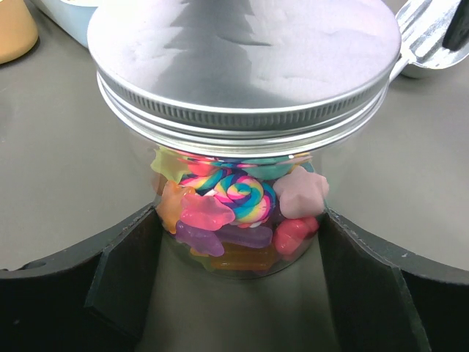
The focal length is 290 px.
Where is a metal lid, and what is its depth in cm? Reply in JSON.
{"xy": [220, 77], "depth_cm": 6.9}
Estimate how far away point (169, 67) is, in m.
0.071
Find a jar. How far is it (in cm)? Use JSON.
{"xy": [245, 130], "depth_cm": 6.8}
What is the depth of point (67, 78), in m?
0.215
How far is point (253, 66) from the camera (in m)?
0.071
